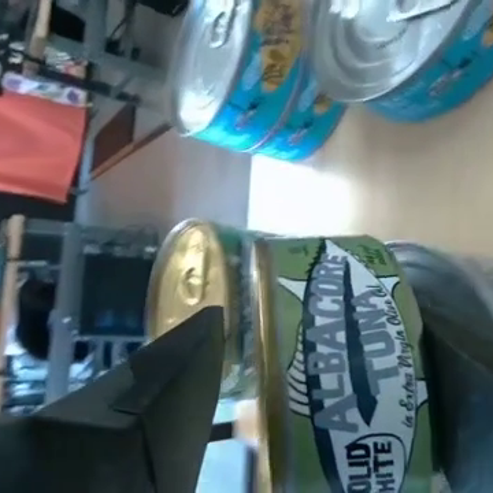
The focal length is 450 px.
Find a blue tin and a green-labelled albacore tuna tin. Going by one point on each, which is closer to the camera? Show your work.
Blue tin: at (459, 36), depth ≈ 14.3 cm
Green-labelled albacore tuna tin: at (344, 440), depth ≈ 7.9 cm
Comparison: 7.9 < 14.3
Answer: green-labelled albacore tuna tin
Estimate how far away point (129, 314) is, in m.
2.518
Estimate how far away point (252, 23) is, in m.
0.187
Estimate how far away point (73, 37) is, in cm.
299.4
